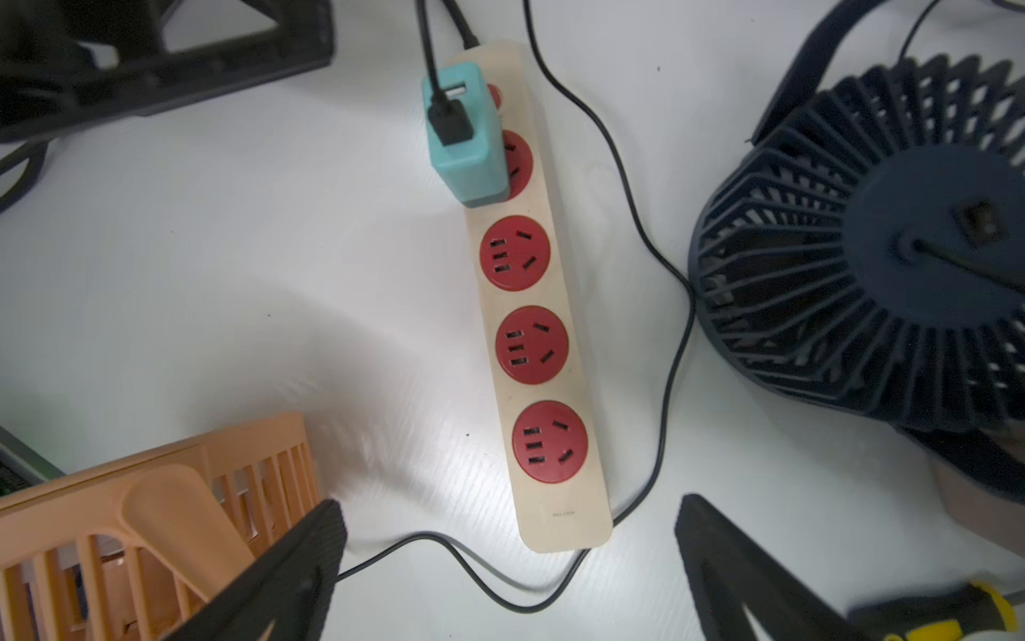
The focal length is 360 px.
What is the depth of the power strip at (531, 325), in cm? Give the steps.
True size ≈ 24.7 cm
Edges: (485, 46), (568, 550)
Size in pixels = √((568 - 485)² + (550 - 46)²) = 511 px
Distance from the camera = focal length · true size / size in pixels = 360 · 24.7 / 511 = 17.4 cm
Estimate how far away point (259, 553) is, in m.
0.15
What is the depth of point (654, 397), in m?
0.20
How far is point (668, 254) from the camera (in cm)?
20.5
